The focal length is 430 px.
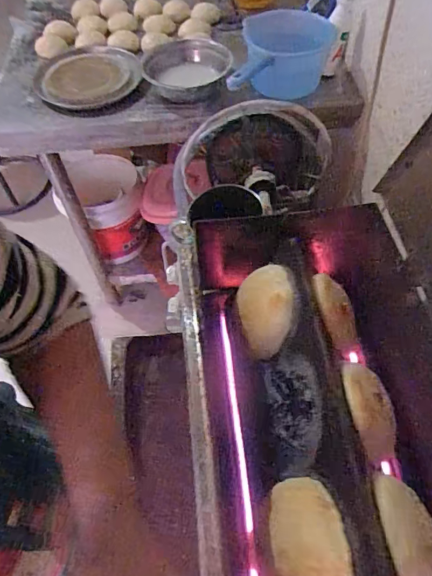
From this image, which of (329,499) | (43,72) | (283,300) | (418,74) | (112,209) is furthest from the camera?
(112,209)

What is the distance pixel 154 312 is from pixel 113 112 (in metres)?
0.797

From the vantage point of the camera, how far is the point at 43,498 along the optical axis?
1.379ft

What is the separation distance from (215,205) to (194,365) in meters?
0.314

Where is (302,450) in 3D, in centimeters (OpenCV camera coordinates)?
(10.4, 19.6, 51.7)

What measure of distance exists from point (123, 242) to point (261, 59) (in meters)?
0.703

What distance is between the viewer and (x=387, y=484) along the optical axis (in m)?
0.479

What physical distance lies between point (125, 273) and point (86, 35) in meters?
0.687

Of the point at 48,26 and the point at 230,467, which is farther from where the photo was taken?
the point at 48,26

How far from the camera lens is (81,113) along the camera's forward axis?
90.3 centimetres

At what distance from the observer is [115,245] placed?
1.358 m

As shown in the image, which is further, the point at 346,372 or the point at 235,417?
the point at 235,417

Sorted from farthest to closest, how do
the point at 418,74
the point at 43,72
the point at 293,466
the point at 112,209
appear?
the point at 112,209 → the point at 43,72 → the point at 418,74 → the point at 293,466

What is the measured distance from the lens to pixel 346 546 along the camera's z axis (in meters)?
0.422

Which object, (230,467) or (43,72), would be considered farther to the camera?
(43,72)

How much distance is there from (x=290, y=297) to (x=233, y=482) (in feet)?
0.922

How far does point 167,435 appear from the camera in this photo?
2.663 ft

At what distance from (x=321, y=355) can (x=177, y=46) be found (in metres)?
0.791

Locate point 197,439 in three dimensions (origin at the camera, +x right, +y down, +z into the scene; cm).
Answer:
(-2.9, 23.5, 66.4)

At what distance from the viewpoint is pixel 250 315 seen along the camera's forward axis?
62.0 cm

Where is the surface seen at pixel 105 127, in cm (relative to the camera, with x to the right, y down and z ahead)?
(-23.3, -33.7, 91.7)

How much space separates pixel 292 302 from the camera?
584mm

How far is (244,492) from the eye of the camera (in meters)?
0.620
